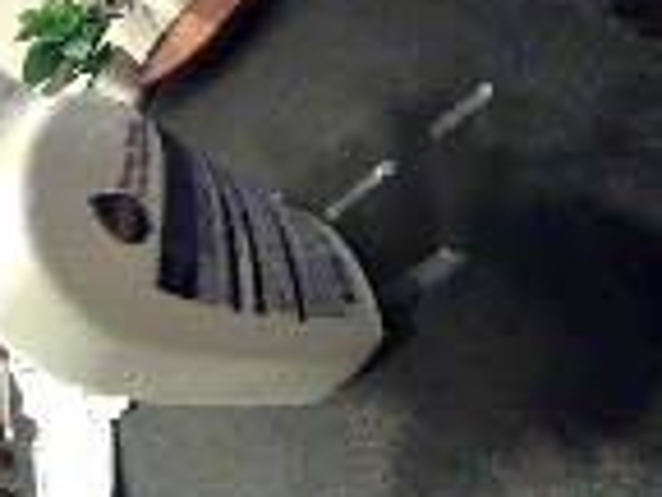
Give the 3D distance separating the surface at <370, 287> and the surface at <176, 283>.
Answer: 10.5 centimeters.
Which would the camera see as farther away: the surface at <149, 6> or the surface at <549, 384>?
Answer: The surface at <149, 6>.
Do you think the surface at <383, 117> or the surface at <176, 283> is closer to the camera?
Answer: The surface at <176, 283>.
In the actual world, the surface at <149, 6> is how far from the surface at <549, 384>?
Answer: 70.3 centimeters.
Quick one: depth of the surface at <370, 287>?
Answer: 17.1 centimeters.
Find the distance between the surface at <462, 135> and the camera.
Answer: 16.2 centimeters.
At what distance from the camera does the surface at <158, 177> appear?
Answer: 9.1 centimeters.
